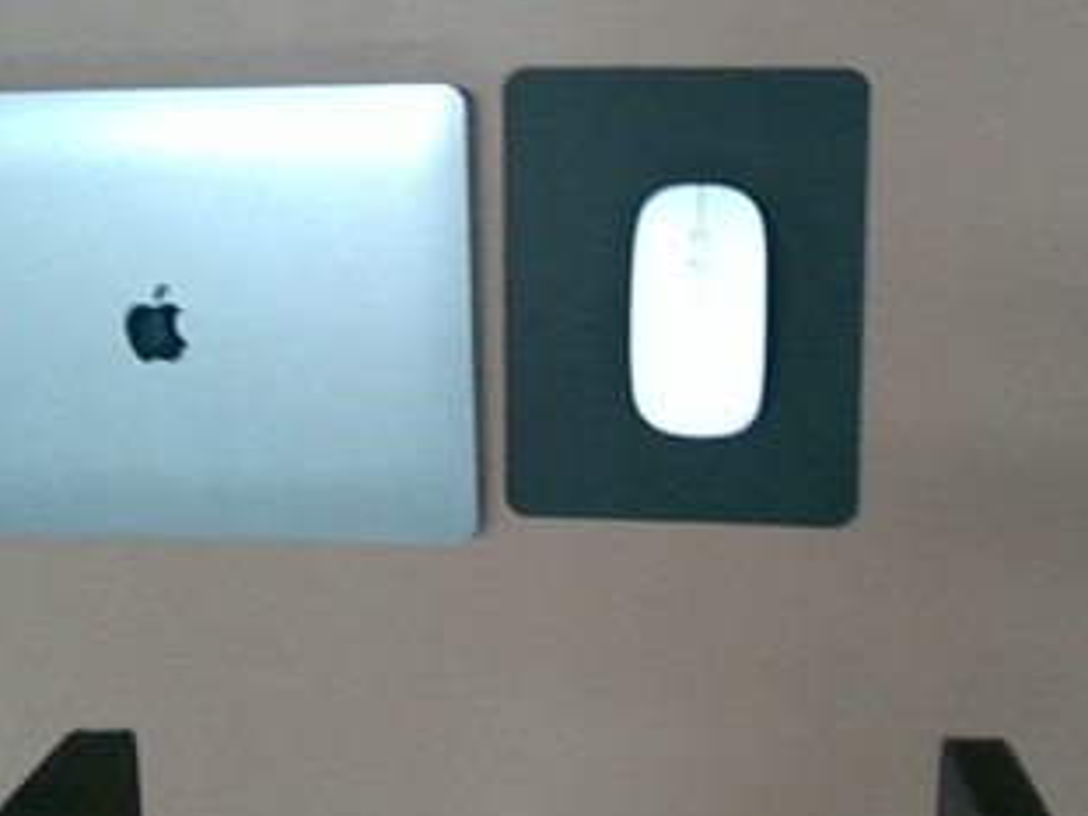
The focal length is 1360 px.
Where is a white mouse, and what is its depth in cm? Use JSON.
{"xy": [701, 236], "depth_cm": 59.9}
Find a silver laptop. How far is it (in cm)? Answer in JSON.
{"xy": [173, 313], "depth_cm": 63.3}
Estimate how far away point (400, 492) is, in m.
0.64
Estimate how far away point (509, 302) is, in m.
0.63
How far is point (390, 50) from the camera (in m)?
0.62
